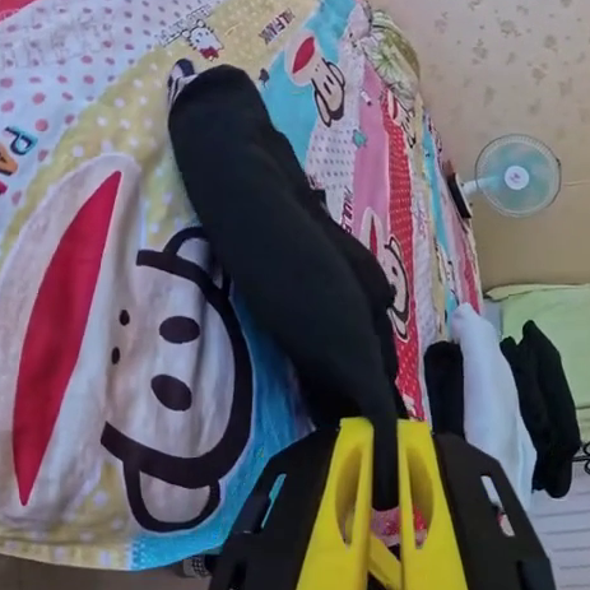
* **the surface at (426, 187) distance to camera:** 1.03 m.
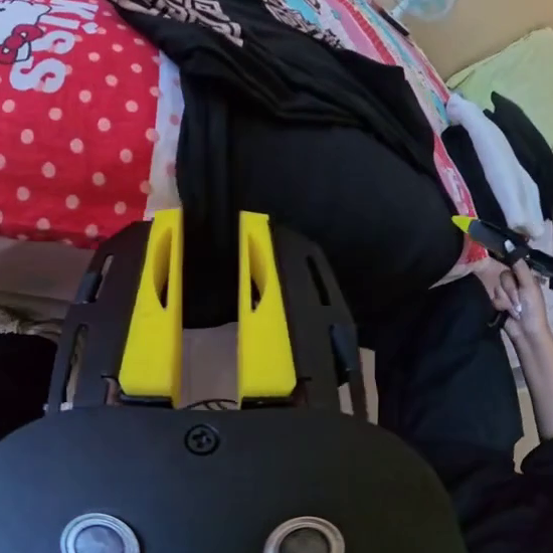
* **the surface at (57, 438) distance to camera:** 0.04 m.
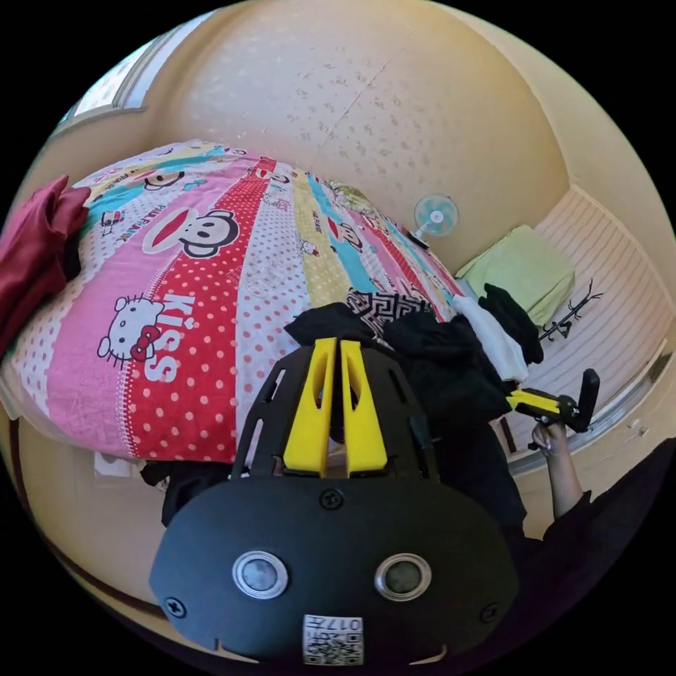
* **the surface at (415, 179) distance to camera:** 1.23 m.
